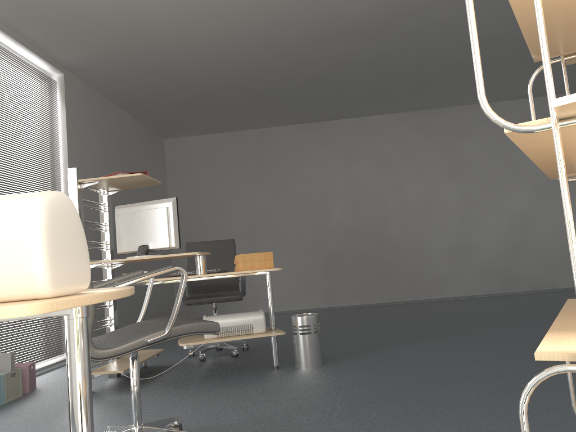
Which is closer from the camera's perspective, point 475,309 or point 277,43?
point 277,43

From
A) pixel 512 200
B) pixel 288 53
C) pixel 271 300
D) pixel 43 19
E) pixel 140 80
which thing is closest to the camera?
pixel 271 300

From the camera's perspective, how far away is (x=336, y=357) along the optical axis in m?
3.87

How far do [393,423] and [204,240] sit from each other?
6.13m

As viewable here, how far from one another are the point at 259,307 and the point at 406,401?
5.46 meters

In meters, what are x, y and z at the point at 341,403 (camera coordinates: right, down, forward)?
(0.28, 0.98, 2.62)

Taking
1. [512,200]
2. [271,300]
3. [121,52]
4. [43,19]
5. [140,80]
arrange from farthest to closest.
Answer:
[512,200] → [140,80] → [121,52] → [43,19] → [271,300]

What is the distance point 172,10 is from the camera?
168 inches

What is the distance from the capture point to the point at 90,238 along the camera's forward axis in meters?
5.43

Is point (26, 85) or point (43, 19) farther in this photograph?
point (26, 85)

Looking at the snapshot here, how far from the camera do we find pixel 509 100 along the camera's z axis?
25.6 ft

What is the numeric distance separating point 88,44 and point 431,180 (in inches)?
207

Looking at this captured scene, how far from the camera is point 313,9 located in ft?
14.7

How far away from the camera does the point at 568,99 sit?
1.50 feet

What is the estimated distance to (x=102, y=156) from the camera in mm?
5904

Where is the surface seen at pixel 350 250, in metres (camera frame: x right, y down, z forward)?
(0.99, 0.53, 7.83)

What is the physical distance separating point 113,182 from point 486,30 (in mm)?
4066

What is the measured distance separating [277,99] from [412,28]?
7.47ft

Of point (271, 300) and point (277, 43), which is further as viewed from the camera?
point (277, 43)

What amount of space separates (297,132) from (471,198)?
292cm

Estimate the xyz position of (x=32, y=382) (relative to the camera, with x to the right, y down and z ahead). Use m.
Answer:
(-1.88, 1.23, 3.67)

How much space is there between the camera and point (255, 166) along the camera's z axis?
8.10m

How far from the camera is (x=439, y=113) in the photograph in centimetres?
790
